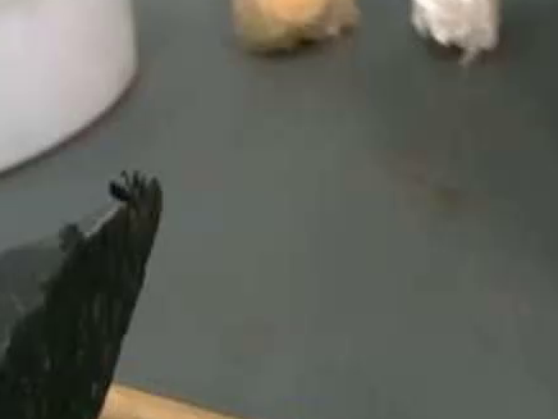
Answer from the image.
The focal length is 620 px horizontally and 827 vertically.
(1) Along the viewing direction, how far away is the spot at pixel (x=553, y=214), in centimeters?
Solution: Depth: 27 centimeters.
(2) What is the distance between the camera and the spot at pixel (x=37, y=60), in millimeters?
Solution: About 369 millimeters from the camera.
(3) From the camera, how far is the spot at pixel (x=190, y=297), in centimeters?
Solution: Around 28 centimeters.
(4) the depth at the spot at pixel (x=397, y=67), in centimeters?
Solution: It's about 40 centimeters away.
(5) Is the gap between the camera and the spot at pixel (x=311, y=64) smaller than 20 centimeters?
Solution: No
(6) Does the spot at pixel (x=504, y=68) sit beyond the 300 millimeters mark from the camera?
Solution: Yes
